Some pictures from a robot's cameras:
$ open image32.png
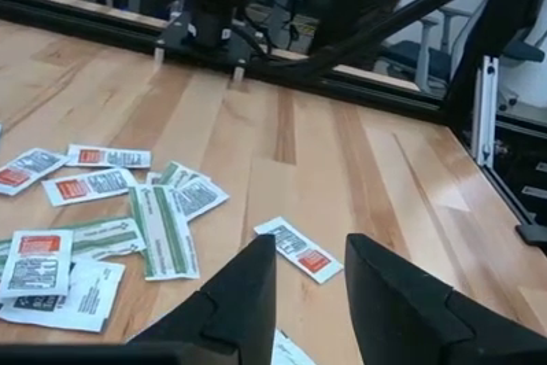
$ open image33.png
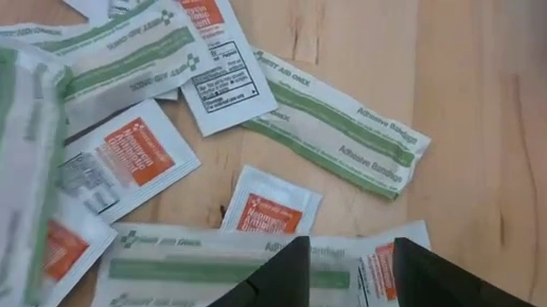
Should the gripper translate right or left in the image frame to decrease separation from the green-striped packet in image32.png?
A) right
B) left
B
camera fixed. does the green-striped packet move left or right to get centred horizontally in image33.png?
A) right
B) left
B
